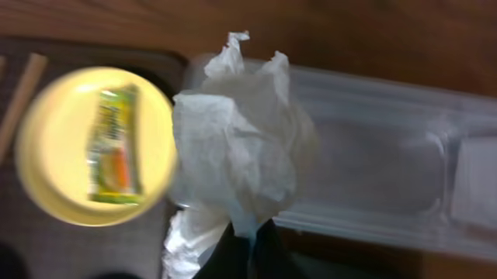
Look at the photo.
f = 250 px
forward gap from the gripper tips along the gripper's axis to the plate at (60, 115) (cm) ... 22.1
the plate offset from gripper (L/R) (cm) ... 23.2 left
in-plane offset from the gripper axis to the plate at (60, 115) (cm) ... 23.2 left, 3.2 down
